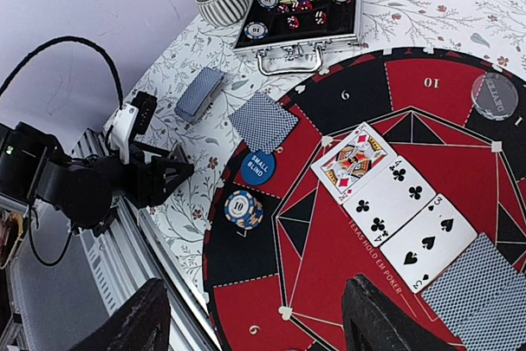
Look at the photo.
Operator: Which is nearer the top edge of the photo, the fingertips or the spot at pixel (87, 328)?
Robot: The fingertips
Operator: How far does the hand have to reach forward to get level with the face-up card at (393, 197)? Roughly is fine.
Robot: Approx. 164 mm
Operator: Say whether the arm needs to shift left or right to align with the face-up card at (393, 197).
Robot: Right
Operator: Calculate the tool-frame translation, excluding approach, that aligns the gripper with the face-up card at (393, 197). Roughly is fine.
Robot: 146 mm to the right; 83 mm down
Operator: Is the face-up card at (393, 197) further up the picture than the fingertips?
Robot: Yes
